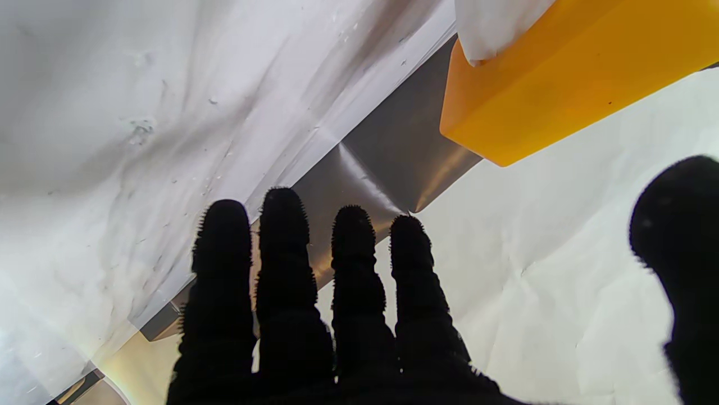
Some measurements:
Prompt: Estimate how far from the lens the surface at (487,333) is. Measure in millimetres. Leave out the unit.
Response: 522

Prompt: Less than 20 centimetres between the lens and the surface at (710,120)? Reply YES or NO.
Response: NO

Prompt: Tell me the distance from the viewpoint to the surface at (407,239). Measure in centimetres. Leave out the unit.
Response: 13.0

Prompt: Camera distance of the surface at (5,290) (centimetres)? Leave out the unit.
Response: 14.9

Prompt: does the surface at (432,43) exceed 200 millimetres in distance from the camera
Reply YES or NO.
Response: YES

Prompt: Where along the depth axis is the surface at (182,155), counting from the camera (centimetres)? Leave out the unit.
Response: 17.4

